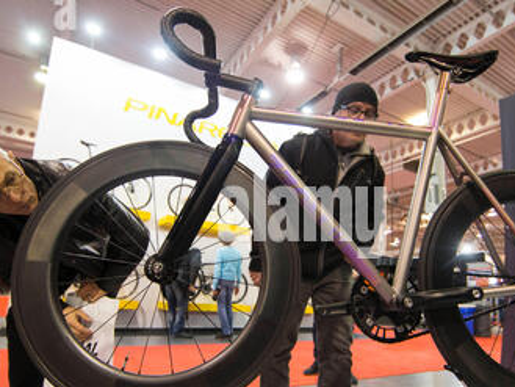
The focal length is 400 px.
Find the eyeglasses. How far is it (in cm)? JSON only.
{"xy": [0, 191], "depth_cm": 110.6}
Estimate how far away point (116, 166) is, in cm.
91.3
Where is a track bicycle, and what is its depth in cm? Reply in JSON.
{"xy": [388, 300], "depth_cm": 103.4}
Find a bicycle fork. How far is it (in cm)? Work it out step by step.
Pixel: (199, 199)
Edges: (155, 281), (251, 96)
Size in the image = √((251 - 155)² + (281 - 96)²) = 208 px
Actual size ≈ 47.8 cm
Distance = focal length · actual size / size in the image = 400 · 47.8 / 208 = 91.9 cm
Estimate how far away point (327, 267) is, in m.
1.44
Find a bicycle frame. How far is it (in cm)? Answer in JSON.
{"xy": [321, 213], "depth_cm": 103.8}
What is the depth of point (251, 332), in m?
0.91
